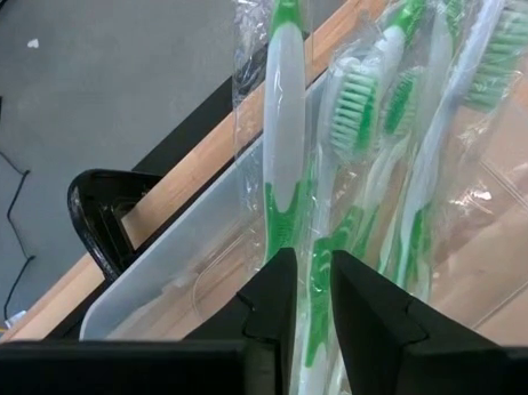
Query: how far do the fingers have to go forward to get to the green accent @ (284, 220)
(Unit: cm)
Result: Roughly 2.9 centimetres ahead of the tips.
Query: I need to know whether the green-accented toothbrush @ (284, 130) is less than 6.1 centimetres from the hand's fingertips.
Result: Yes
